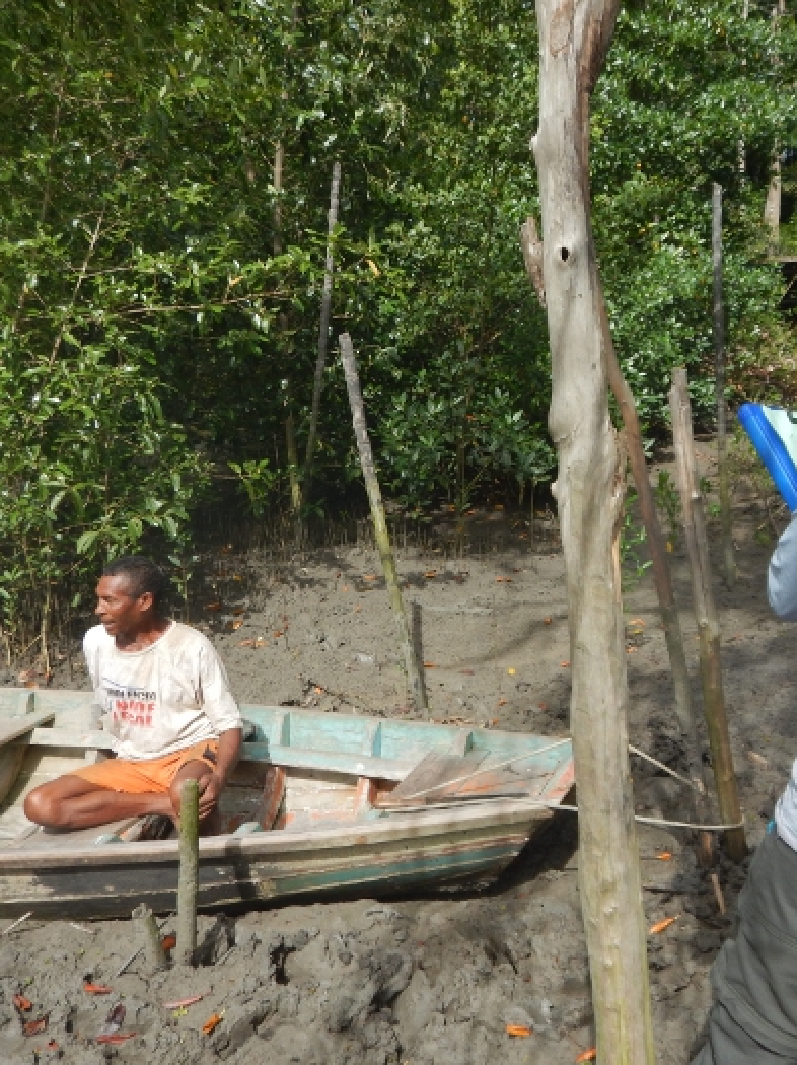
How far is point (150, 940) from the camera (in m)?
3.363
